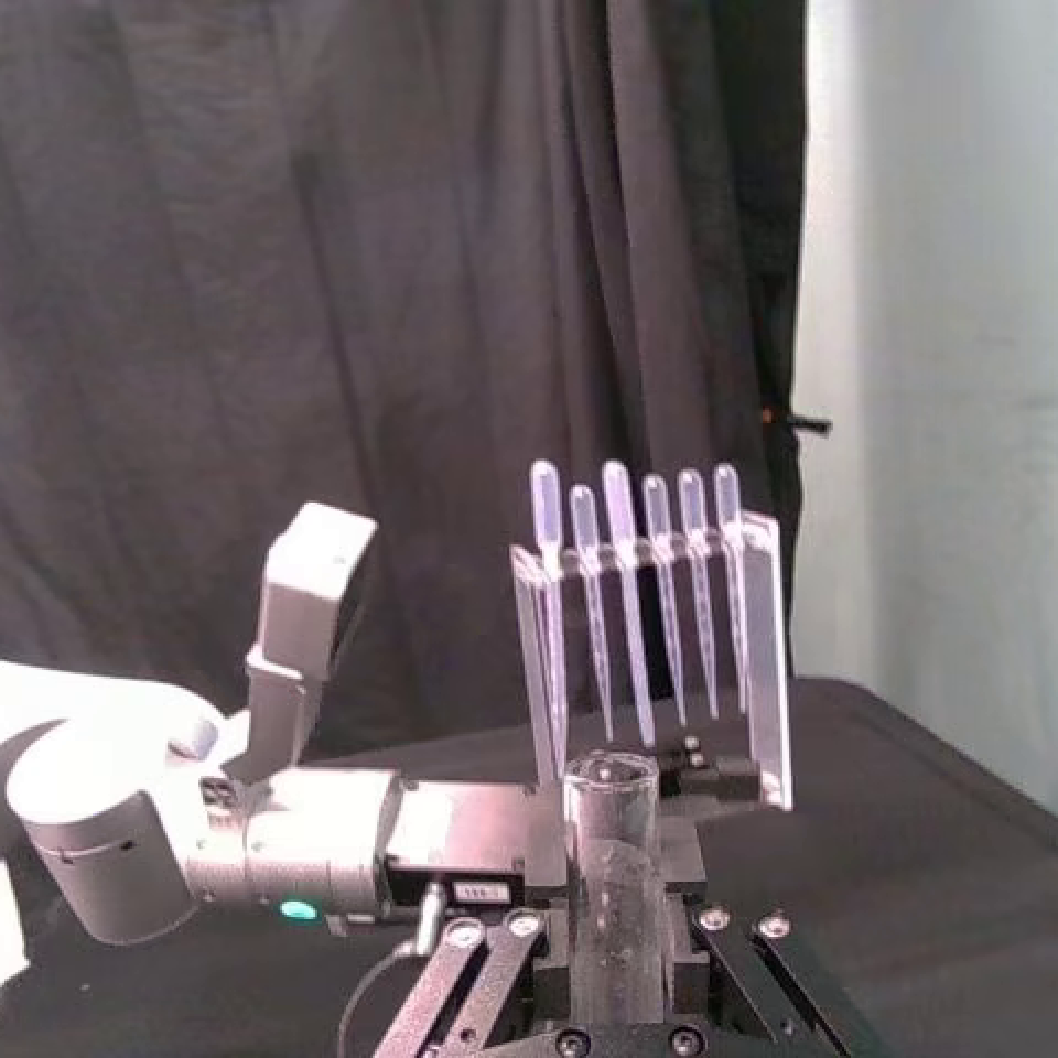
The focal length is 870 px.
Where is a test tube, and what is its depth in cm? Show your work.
Position in the image: (611, 787)
Opposite edges: (568, 888), (661, 885)
Span in the image = √((661 - 568)² + (888 - 885)²) = 93 px
True span ≈ 1.6 cm
Distance = focal length × true span / span in the image = 870 × 1.6 / 93 = 15.0 cm
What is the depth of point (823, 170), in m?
1.232
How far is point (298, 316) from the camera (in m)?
1.167
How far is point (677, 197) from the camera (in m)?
0.829
